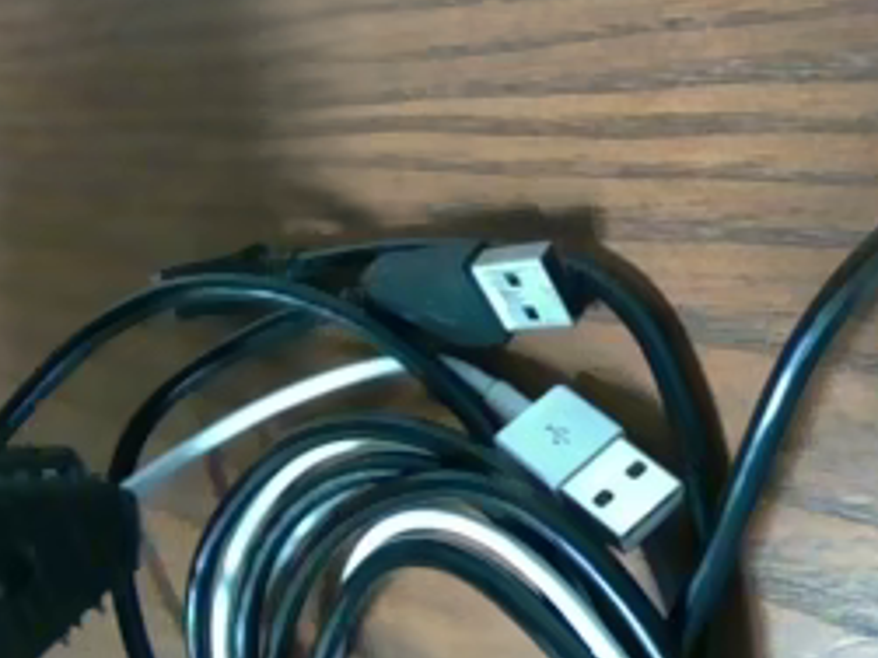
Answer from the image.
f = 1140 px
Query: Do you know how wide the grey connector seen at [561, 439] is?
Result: about 0.5 inches
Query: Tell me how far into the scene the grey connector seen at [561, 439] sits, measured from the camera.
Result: about 6.2 inches
